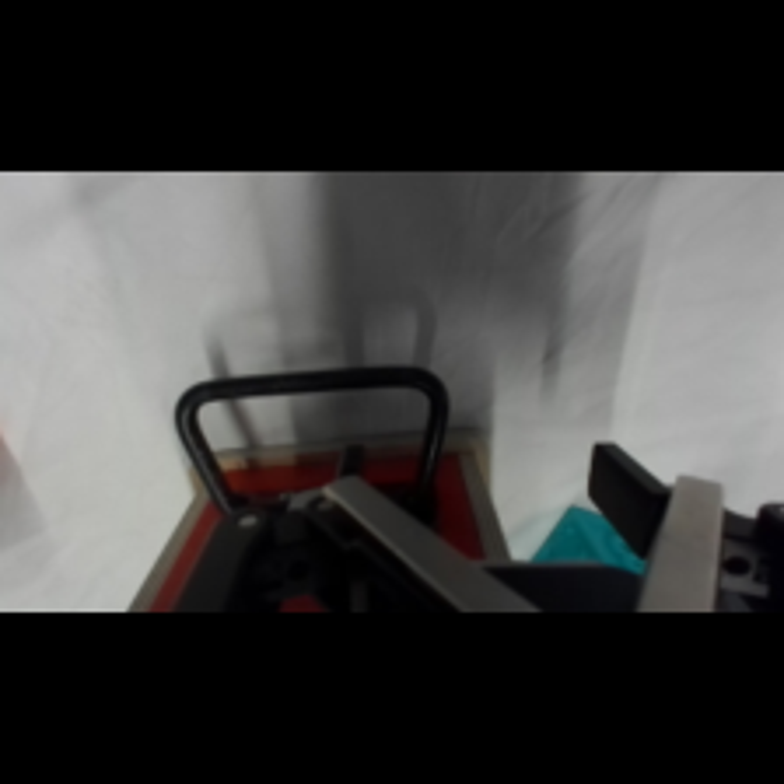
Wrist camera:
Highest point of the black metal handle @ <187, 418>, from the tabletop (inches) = 2.1
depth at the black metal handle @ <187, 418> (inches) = 6.2
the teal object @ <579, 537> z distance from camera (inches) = 9.3
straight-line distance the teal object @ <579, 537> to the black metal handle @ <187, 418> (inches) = 8.2
